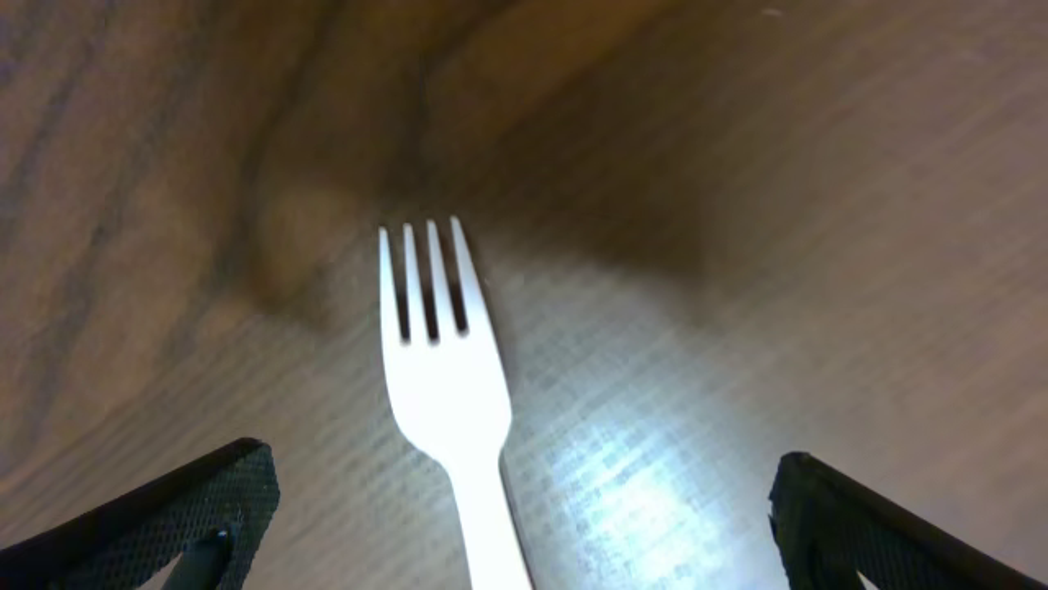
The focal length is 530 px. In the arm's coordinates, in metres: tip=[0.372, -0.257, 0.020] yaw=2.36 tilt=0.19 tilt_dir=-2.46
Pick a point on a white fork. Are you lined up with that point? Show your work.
White fork: pixel (446, 379)
Going straight down, the gripper lands at: (516, 416)
Gap right in the image ≈ -0.016 m
Gap up in the image ≈ 0.010 m
Image right, in the arm's axes = (cos(yaw), sin(yaw)) = (cos(2.36), sin(2.36)) = (-0.710, 0.704)
Image up, in the arm's axes = (-sin(yaw), cos(yaw)) = (-0.704, -0.710)
Move = gap right * image right + gap up * image up = -0.016 * (-0.710, 0.704) + 0.010 * (-0.704, -0.710) = (0.004, -0.018) m
Target = tip + move = (0.372, -0.257) + (0.004, -0.018) = (0.376, -0.275) m
Distance to move = sqrt(0.004^2 + (-0.018)^2) = 0.018 m
Lined up (within 0.02 m)? 0.018 < 0.02, so yes
